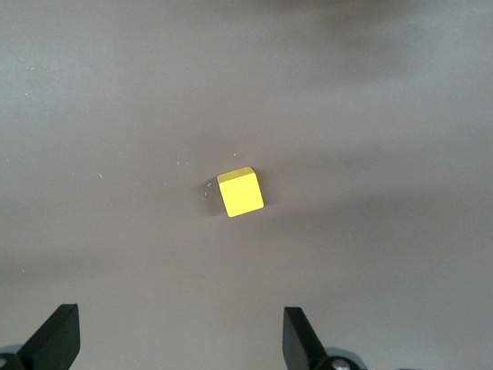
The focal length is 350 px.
the block L/R of the jaws: Right
the block along-axis offset from the fingertips: 29.2 cm
